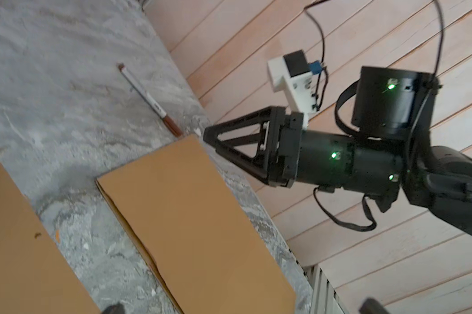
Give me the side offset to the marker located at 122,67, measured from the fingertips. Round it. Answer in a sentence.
Laterally, the marker lies away from the gripper tips by 0.18 m left.

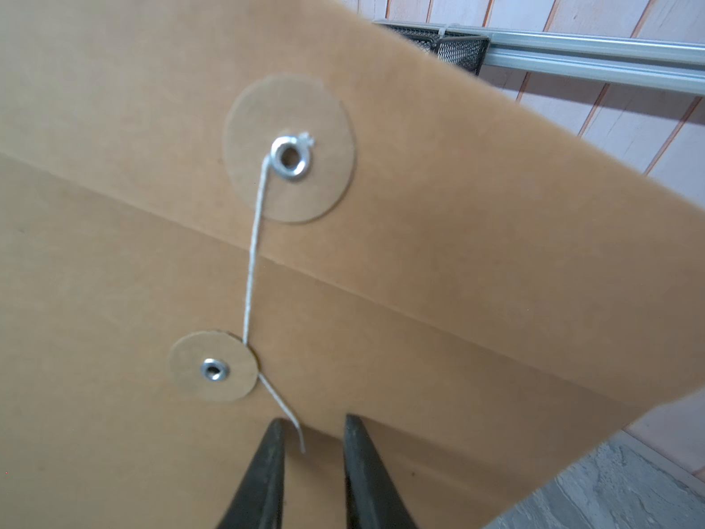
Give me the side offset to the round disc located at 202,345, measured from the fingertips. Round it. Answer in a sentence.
Laterally, the round disc located at 202,345 lies away from the gripper tips by 0.03 m left.

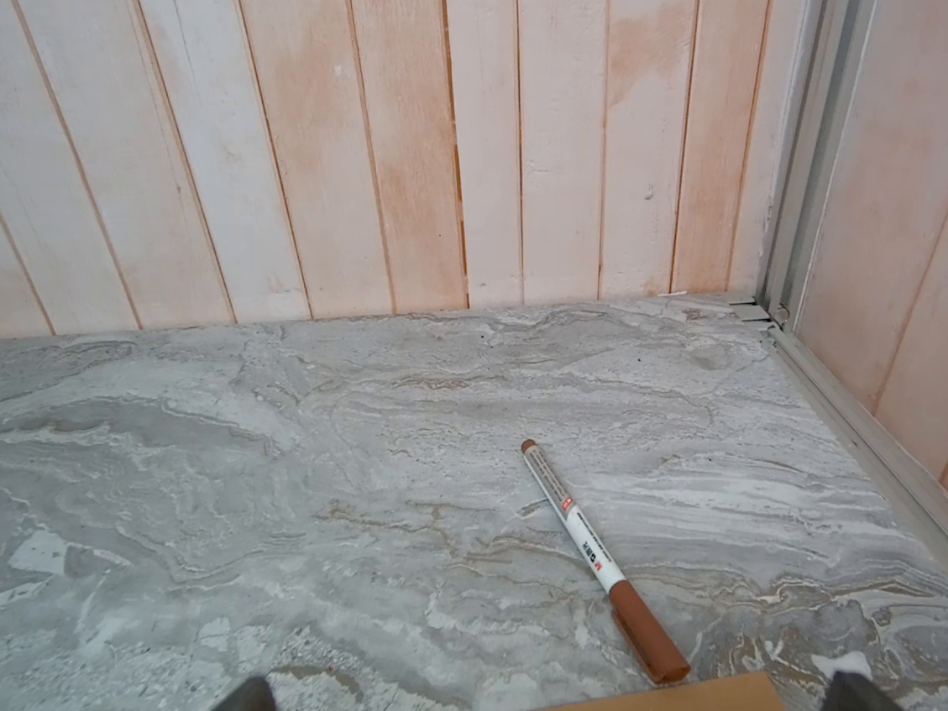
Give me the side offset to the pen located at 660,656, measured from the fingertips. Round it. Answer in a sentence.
Laterally, the pen lies away from the gripper tips by 0.04 m right.

